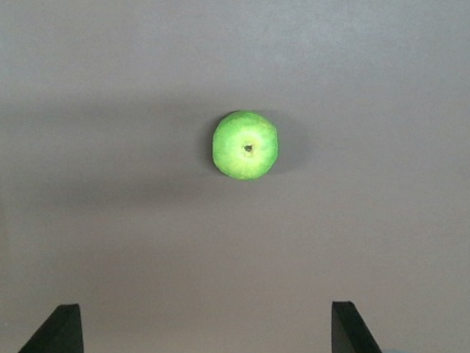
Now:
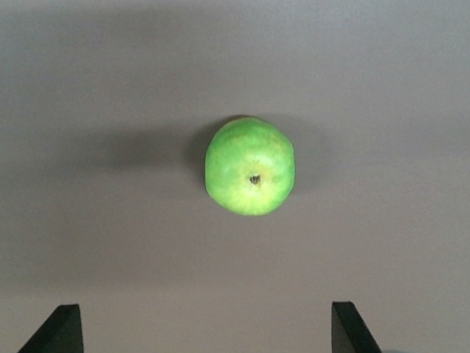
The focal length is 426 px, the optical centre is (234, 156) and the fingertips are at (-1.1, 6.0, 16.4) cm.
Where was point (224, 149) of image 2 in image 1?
[225, 127]
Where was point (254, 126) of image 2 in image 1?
[248, 112]
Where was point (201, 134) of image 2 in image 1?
[209, 125]
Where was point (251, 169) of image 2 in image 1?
[245, 140]
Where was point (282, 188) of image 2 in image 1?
[268, 154]
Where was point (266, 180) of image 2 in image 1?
[257, 148]
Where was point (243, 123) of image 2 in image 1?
[240, 112]
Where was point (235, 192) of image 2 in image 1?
[234, 157]
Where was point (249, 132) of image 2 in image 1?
[244, 115]
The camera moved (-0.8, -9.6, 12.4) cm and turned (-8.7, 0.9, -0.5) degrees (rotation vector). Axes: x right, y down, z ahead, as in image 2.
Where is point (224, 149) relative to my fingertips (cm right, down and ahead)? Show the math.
Same point in image 1: (225, 127)
Lens distortion: small
Without the rotation = (225, 127) rotated by (8.7, -0.9, 0.5) degrees = (219, 61)
Shift in y = 61 - 149 = -88 px
Pixels from centre = 61 - 156 = -95 px
Depth = (focal length * move down - pixels from centre * move ahead) / shift = (426 * (-9.6) - (-95) * 12.4) / (-88) = (-4089.6 - (-1178)) / (-88) = -2911.6 / (-88) = 33.1 cm
Right of the camera = (x - centre x) * depth / focal length = (224 - 234) * 33.1 / 426 = -0.8 cm
Down from the camera = (y - centre y) * depth / focal length = (149 - 156) * 33.1 / 426 = -0.5 cm
From the fingertips = (right, down, depth) - fingertips = (-0.8, -0.5, 33.1) - (-1.1, 6.0, 16.4) = (0.3, -6.5, 16.7) cm
Between the fingers? no
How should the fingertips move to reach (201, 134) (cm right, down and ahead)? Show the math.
Same point in image 1: (209, 125)
Lens distortion: small
Without the rotation = (209, 125) rotated by (8.7, -0.9, 0.5) degrees = (202, 58)
Shift in y = 58 - 134 = -76 px
Pixels from centre = 58 - 156 = -98 px
Depth = (focal length * move down - pixels from centre * move ahead) / shift = (426 * (-9.6) - (-98) * 12.4) / (-76) = (-4089.6 - (-1215.2)) / (-76) = -2874.4 / (-76) = 37.8 cm
Right of the camera = (x - centre x) * depth / focal length = (201 - 234) * 37.8 / 426 = -2.9 cm
Down from the camera = (y - centre y) * depth / focal length = (134 - 156) * 37.8 / 426 = -2.0 cm
From the fingertips = (right, down, depth) - fingertips = (-2.9, -2.0, 37.8) - (-1.1, 6.0, 16.4) = (-1.8, -8.0, 21.4) cm
Between the fingers? no
